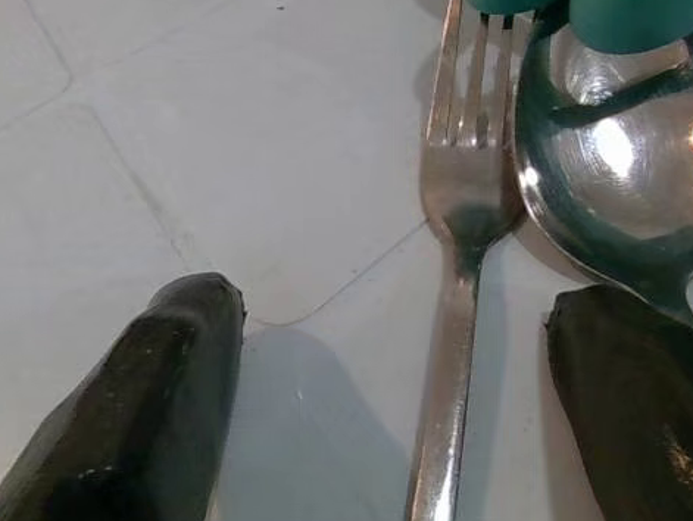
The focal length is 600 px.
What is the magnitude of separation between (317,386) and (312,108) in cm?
7.2

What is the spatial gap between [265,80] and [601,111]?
0.080 meters

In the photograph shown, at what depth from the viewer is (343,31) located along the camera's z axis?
0.161m

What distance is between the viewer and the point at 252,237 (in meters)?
0.120

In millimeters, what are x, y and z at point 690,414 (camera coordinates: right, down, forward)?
(37, 16, 64)

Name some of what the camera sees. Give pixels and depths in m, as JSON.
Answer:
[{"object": "spoon", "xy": [631, 162], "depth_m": 0.108}, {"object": "fork", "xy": [452, 295], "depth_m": 0.106}]

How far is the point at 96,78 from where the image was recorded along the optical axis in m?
0.161

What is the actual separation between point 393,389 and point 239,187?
0.058m

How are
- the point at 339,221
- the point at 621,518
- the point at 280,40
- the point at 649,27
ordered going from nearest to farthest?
the point at 621,518 < the point at 649,27 < the point at 339,221 < the point at 280,40

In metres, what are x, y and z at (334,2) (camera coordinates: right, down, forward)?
(-0.003, -0.073, 0.171)

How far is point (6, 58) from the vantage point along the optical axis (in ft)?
0.571

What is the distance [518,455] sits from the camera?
3.48 inches

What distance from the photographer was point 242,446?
3.66 inches

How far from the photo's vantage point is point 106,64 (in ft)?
0.542

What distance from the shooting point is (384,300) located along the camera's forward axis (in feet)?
0.353

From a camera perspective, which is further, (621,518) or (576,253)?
(576,253)

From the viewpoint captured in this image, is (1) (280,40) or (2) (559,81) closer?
(2) (559,81)

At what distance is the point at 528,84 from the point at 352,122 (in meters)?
0.040
